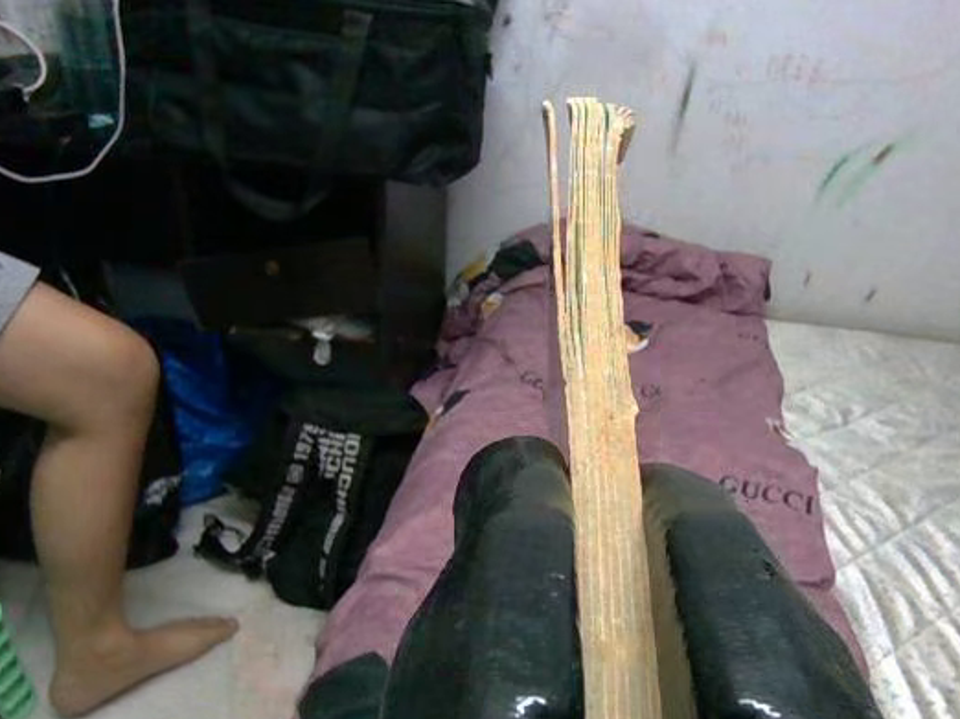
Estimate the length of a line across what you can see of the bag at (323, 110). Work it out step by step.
Physical span ≈ 43.9 cm
Edge pixels: (131, 110), (480, 110)
Span in the image = 480 − 131 = 349 px
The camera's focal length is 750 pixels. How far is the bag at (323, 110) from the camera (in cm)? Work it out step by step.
Depth = focal length × physical span / span in the image = 750 × 43.9 / 349 = 94.3 cm
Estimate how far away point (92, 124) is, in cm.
99.6
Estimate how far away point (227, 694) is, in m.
1.033
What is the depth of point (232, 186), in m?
0.959
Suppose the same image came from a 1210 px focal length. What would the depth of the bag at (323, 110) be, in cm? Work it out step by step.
Depth = focal length × physical span / span in the image = 1210 × 43.9 / 349 = 152.2 cm
